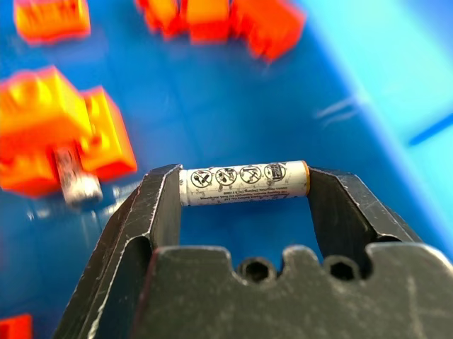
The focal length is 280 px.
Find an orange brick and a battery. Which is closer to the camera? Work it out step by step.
Orange brick: at (47, 21), depth ≈ 14.0 cm
Battery: at (276, 180), depth ≈ 10.3 cm
Compare the depths: 10.3 < 14.0
Answer: battery
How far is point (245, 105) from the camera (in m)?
0.131
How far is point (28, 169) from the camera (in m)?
0.102
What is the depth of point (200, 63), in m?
0.142
